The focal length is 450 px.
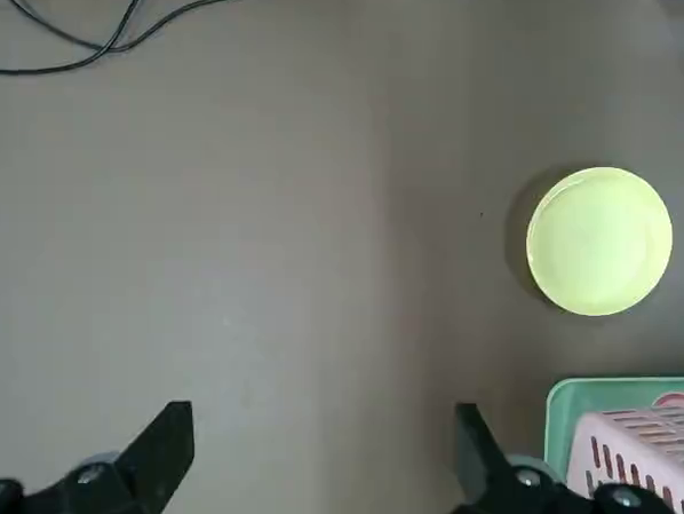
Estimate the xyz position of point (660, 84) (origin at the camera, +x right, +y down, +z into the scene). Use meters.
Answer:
(0.402, -0.218, 0.552)

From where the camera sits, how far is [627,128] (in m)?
0.556

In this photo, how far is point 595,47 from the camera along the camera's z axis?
21.61 inches

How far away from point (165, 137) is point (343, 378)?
0.376 meters

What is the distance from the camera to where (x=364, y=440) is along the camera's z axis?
1.899ft

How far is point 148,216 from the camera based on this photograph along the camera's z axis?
55.8 cm

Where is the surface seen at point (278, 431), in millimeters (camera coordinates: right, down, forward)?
(-83, 228, 577)

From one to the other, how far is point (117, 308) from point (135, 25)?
348 millimetres

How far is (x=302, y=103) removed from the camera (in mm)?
550

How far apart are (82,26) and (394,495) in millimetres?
710

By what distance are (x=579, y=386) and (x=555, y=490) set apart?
564mm

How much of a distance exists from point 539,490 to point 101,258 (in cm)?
58.5

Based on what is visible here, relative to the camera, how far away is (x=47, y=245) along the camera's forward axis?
22.01 inches

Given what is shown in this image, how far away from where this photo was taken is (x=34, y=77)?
546mm

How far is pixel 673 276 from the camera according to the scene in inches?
22.39

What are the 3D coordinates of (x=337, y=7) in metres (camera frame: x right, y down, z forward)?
(-0.005, -0.304, 0.543)

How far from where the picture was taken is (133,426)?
22.64 inches

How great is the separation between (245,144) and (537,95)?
369 mm
